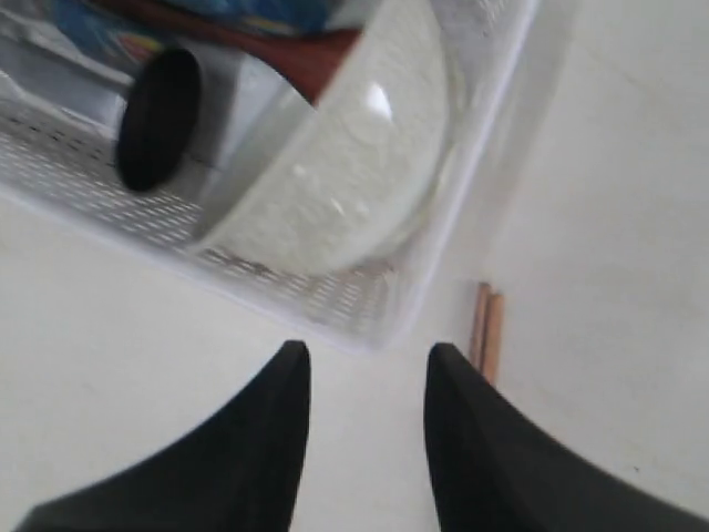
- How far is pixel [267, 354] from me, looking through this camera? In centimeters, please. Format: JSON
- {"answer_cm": 27.7}
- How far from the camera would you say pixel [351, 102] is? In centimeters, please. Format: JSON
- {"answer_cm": 14.0}
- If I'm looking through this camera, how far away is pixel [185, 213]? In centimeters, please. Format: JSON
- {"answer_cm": 25.6}
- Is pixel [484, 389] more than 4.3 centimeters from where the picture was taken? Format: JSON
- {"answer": true}
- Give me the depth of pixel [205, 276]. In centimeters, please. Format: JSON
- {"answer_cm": 27.8}
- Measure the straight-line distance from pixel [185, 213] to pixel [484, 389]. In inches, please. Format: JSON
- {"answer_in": 7.7}
